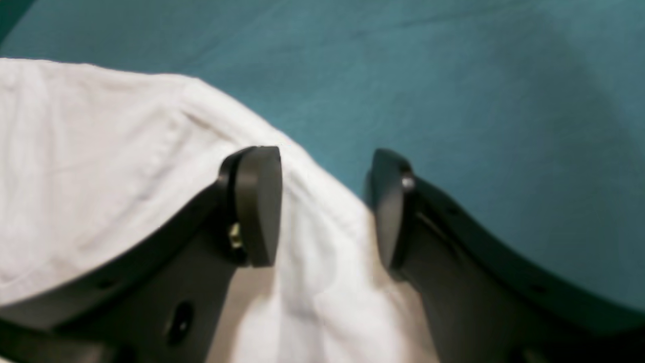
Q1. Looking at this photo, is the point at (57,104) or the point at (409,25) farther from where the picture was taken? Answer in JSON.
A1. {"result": "point at (57,104)"}

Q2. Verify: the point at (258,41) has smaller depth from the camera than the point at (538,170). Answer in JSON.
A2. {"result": false}

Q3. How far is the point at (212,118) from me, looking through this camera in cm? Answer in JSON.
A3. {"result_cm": 14.3}

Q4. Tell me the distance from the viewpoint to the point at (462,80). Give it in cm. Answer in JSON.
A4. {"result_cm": 11.7}

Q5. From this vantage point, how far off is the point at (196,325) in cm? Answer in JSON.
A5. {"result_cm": 7.4}

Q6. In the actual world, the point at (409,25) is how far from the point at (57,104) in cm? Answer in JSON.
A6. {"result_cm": 21.3}

